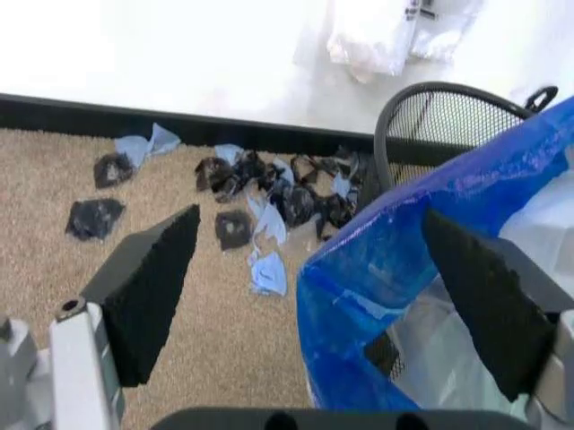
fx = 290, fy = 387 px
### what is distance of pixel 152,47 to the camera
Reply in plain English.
The camera is 17.7 inches from pixel 152,47.

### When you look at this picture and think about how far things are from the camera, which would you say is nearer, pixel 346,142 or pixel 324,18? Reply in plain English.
Pixel 324,18, by the look of it.

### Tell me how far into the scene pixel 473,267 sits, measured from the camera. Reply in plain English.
It's 3.7 inches away.

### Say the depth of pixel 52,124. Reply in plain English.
Roughly 19.5 inches.

